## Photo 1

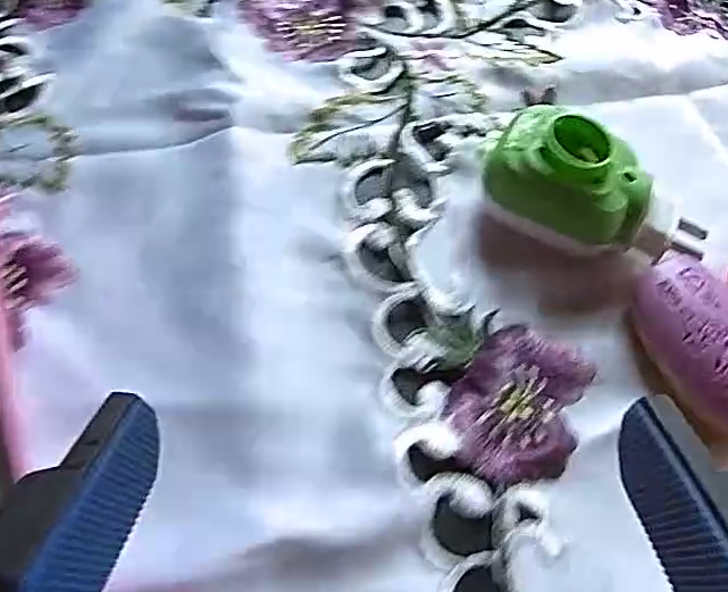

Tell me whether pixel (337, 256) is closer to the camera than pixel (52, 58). Yes
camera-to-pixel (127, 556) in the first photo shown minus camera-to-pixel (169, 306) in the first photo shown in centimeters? -4.8
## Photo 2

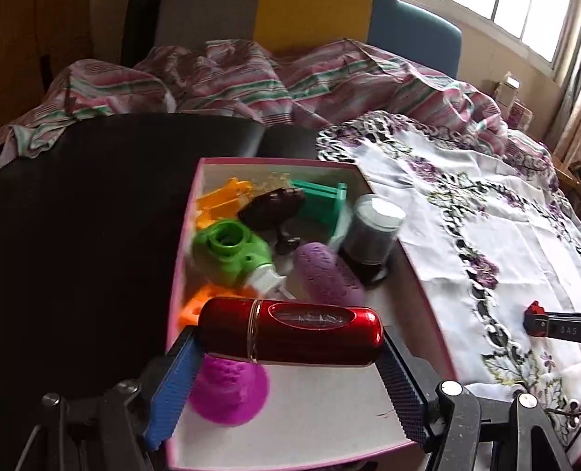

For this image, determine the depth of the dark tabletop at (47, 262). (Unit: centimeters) 21.7
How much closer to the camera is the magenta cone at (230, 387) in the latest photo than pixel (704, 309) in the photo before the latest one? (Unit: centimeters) 8.3
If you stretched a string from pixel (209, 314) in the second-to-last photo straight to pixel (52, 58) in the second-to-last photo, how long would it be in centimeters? 16.1
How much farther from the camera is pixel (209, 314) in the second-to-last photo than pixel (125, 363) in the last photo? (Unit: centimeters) 6.4
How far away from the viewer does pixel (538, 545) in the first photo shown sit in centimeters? 20.3
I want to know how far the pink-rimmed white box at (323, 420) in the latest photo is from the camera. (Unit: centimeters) 15.9
